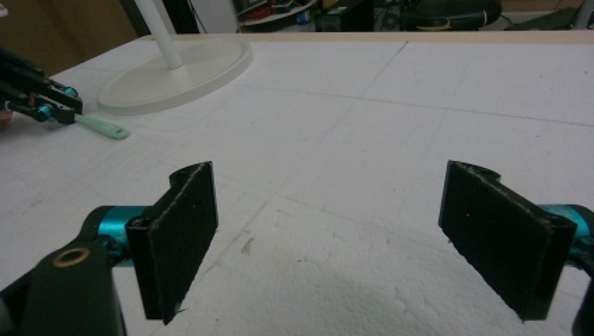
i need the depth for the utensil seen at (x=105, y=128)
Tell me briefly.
Somewhere near 32.1 cm.
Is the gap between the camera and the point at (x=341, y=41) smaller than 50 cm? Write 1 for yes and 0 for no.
1
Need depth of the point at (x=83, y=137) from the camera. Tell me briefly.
Approximately 32.5 cm.
